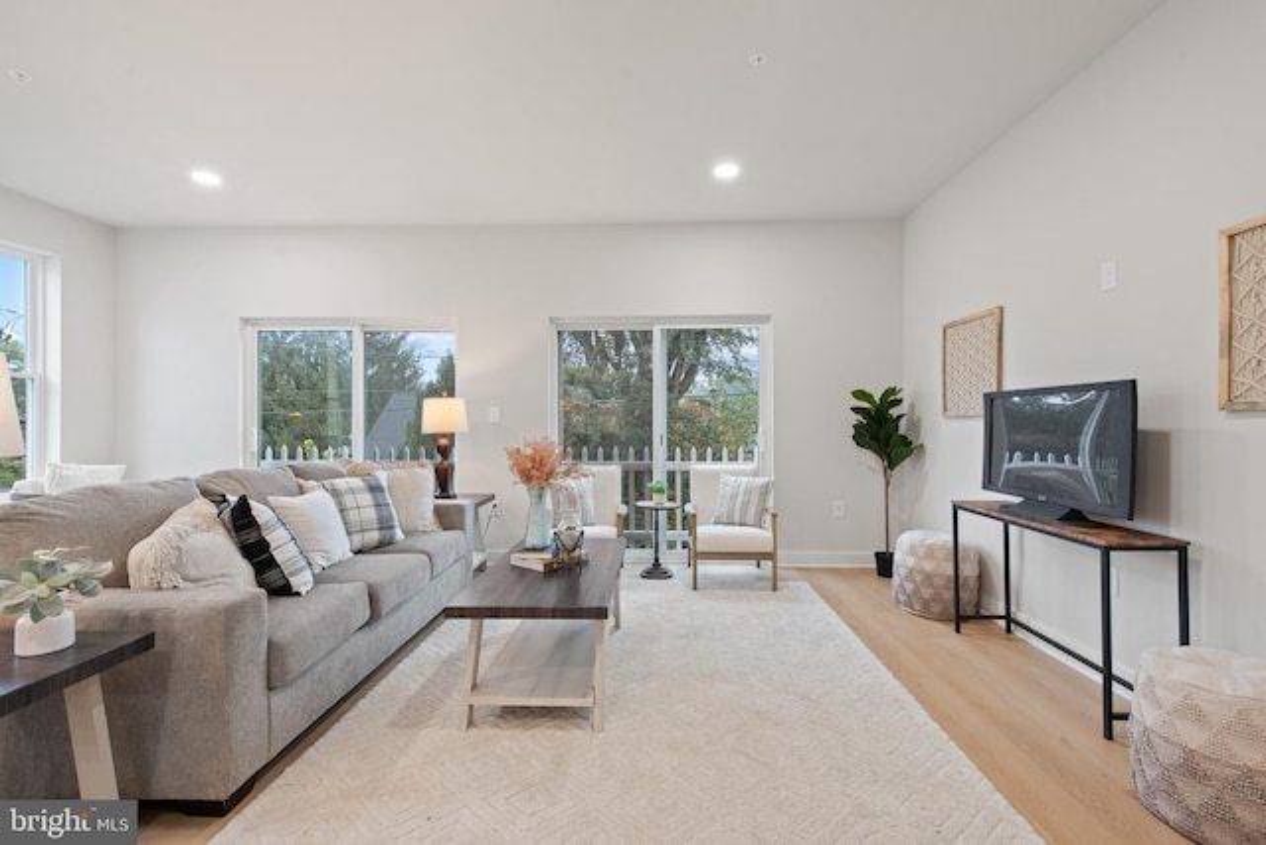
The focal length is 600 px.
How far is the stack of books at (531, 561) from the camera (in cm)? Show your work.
Opposite edges: (509, 560), (559, 562)
True size ~ 23.8 cm
Apparent size = sqrt((559 - 509)**2 + (562 - 560)**2) = 50 px
Depth = focal length * true size / apparent size = 600 * 23.8 / 50 = 285.6 cm
